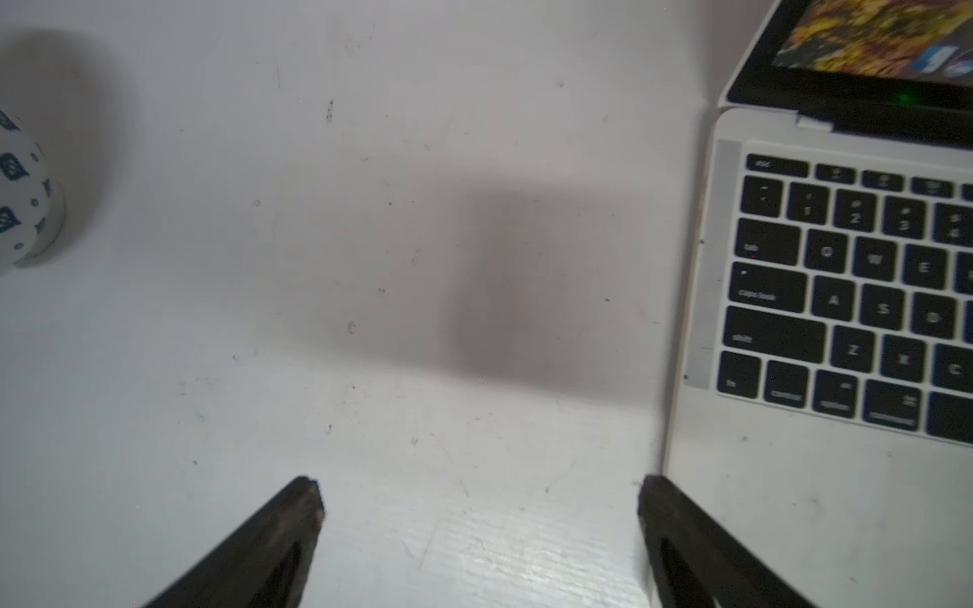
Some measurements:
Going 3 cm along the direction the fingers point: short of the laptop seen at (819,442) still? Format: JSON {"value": true}
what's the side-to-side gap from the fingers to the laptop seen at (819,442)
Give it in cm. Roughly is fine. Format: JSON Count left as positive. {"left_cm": -14}
